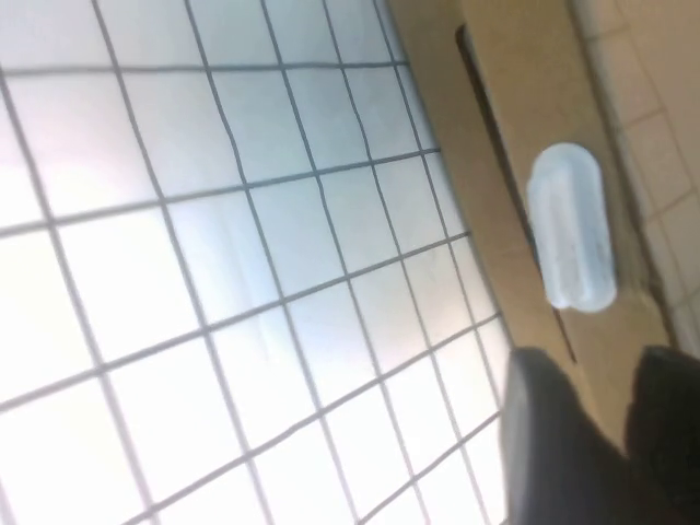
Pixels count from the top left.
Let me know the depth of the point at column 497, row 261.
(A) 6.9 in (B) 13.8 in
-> (B)
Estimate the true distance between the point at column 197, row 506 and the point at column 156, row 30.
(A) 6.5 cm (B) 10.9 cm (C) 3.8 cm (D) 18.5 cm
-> (D)
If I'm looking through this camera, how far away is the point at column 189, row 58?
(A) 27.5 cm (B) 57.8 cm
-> (A)
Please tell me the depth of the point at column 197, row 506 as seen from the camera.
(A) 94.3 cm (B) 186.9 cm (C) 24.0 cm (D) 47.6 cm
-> (C)
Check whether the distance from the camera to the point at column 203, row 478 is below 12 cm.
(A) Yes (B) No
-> (B)
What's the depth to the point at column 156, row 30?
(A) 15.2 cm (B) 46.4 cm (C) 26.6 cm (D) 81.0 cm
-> (C)
